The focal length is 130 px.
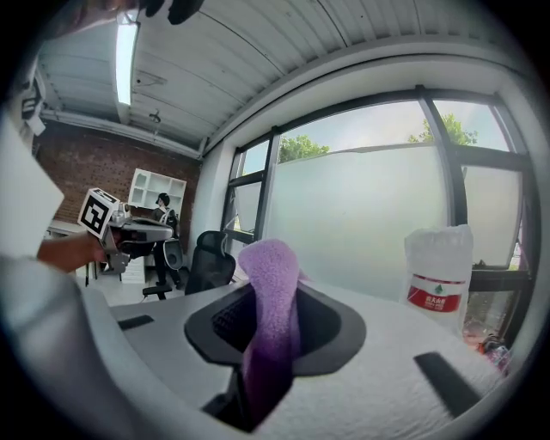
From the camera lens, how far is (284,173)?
4.744 ft

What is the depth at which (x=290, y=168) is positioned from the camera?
4.586 ft

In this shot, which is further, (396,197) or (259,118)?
(259,118)

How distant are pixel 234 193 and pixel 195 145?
5.617 feet

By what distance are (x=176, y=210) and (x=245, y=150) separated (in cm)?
175.5

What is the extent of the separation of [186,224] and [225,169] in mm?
1523

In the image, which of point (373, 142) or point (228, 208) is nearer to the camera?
point (373, 142)

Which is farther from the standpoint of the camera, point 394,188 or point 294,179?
point 294,179

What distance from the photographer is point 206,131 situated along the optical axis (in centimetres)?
211.5

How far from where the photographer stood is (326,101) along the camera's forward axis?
1031 mm

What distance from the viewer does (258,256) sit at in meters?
0.09

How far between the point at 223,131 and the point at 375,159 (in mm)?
2187

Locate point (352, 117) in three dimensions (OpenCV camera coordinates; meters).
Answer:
(0.745, -0.968, 0.978)

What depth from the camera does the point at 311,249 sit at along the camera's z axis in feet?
3.63

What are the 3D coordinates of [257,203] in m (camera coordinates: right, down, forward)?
(-0.265, -0.173, 1.749)

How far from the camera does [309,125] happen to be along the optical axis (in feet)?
4.30

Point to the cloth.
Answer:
[270, 318]

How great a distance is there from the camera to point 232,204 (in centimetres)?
211.5
